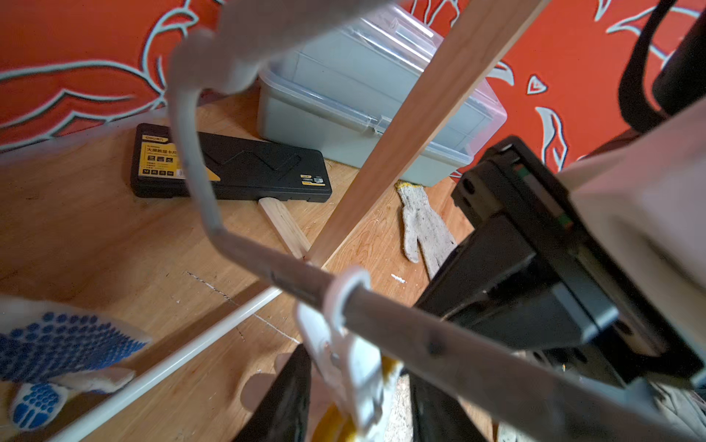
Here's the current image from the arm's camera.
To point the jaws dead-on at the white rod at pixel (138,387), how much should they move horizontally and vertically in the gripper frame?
left by 180 millimetres, down by 123 millimetres

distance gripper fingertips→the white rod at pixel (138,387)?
226 millimetres

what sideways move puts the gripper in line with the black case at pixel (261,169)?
left by 137 millimetres

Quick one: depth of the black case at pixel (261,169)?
353 millimetres

